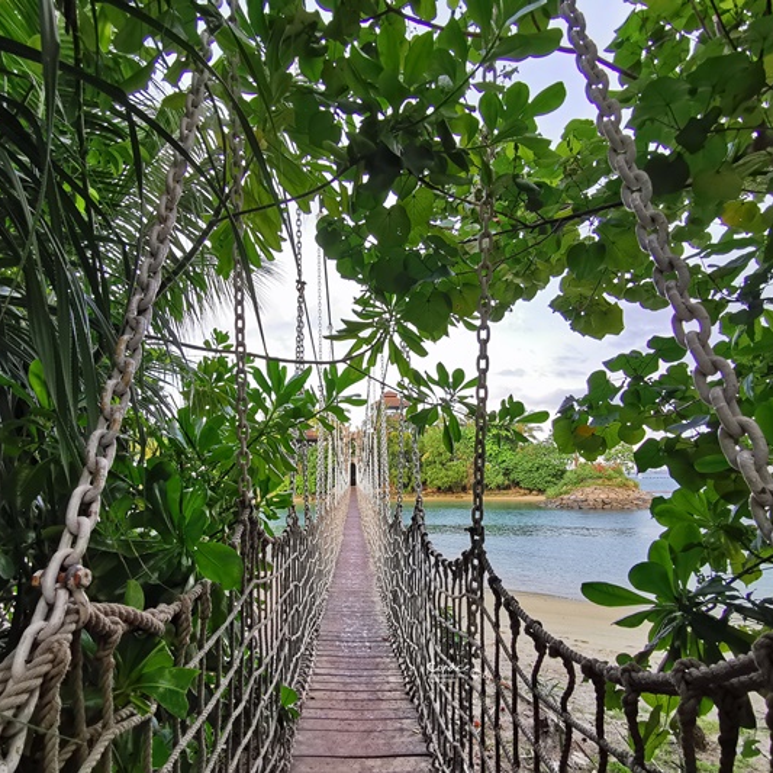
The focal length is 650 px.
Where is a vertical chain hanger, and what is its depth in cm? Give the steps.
Position in the image: (241, 298)
Opposite edges: (232, 6), (245, 515)
Size in the image = √((245 − 232)² + (515 − 6)²) = 509 px
Real size ≈ 200.0 cm
Depth = focal length × real size ÷ size in the image = 650 × 200.0 ÷ 509 = 255.4 cm
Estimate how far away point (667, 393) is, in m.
2.567
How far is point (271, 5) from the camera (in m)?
2.185
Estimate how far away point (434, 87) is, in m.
2.186
